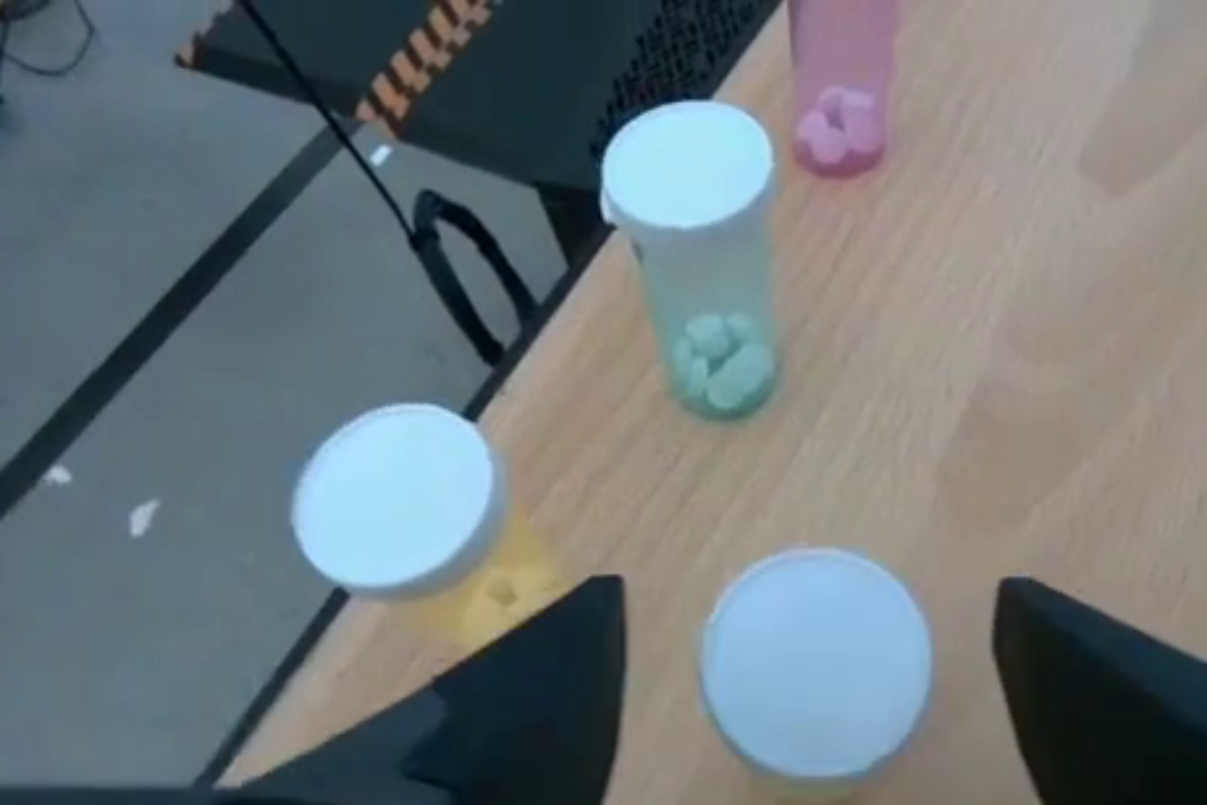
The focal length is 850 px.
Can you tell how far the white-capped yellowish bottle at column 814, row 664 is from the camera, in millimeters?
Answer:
95
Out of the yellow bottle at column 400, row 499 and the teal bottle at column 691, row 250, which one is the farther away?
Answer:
teal bottle
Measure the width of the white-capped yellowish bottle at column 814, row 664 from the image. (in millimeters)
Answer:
26
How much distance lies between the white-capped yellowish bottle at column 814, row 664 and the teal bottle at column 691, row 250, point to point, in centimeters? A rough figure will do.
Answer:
7
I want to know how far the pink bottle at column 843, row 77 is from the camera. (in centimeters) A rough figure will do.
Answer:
19
